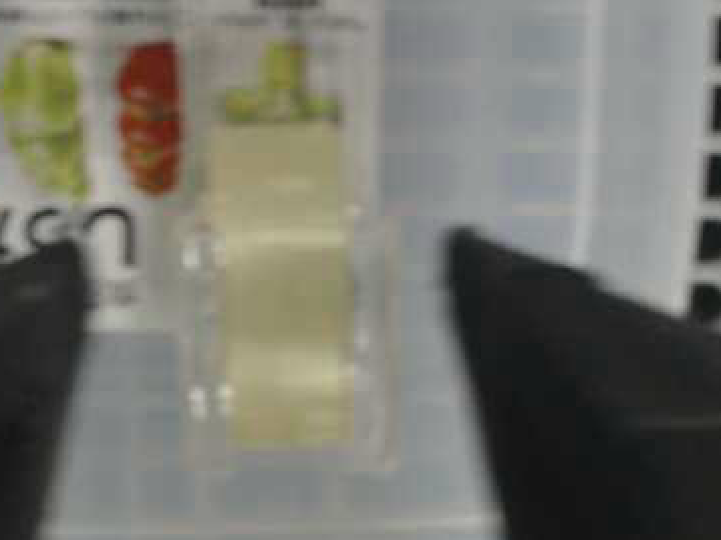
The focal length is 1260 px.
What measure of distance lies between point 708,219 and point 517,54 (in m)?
0.103

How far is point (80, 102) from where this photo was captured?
179 mm

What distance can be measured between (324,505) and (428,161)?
61 mm

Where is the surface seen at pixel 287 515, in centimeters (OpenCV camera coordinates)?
(-1.2, 4.1, 21.2)

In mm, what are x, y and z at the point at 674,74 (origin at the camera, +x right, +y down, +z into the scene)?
(46, -29, 187)

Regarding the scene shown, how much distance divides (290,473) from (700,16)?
3.81 inches

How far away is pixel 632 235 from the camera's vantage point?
0.196 m

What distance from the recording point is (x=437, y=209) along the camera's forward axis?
7.76 inches

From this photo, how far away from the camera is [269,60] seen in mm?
178

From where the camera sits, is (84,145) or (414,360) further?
(414,360)

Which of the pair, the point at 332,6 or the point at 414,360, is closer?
the point at 332,6

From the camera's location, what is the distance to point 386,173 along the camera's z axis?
7.71 inches

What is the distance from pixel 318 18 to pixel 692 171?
0.198 ft

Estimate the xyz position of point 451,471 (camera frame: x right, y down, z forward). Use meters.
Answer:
(0.015, 0.033, 0.213)

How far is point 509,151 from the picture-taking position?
0.193m

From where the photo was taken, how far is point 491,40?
7.38 inches

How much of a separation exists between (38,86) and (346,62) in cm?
4.4

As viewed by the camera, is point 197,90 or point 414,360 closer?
point 197,90

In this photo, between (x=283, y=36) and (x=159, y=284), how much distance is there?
0.042 meters

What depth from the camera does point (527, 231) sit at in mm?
198

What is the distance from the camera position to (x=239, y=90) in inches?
7.02
